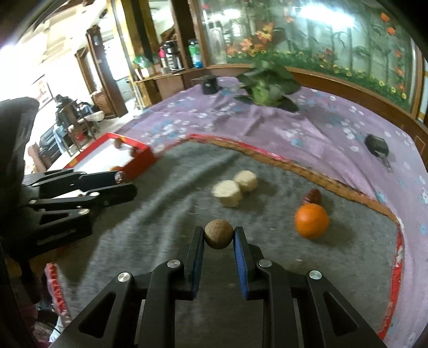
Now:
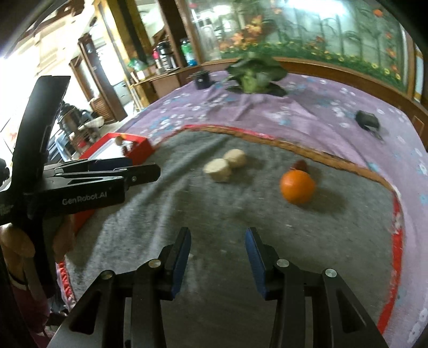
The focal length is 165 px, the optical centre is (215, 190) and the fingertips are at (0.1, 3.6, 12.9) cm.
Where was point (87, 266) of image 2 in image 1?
[81, 282]
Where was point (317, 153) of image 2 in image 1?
[329, 181]
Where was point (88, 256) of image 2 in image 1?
[83, 271]
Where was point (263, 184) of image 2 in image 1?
[274, 213]
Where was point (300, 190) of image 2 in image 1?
[316, 227]
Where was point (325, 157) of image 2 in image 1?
[337, 186]
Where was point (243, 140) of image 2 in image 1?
[254, 159]
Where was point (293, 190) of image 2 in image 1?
[309, 227]
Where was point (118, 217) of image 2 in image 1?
[115, 234]
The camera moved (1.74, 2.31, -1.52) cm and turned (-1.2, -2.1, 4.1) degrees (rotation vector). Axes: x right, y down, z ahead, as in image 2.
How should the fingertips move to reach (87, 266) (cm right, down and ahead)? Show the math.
In image 1: (81, 282)
Lens distortion: too large to triangulate
Estimated depth ≈ 15.8 cm
Right of the camera ≈ -17.8 cm
Down from the camera ≈ 10.5 cm
From the fingertips = (right, down, depth) - fingertips = (-17.8, 10.5, 15.8) - (0.1, 3.6, 12.9) = (-17.9, 6.9, 2.9) cm
Between the fingers? no
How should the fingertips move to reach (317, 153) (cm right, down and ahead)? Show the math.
In image 1: (329, 181)
Lens distortion: too large to triangulate
Estimated depth ≈ 18.4 cm
Right of the camera ≈ 13.3 cm
Down from the camera ≈ -4.9 cm
From the fingertips = (right, down, depth) - fingertips = (13.3, -4.9, 18.4) - (0.1, 3.6, 12.9) = (13.2, -8.5, 5.5) cm
Between the fingers? no
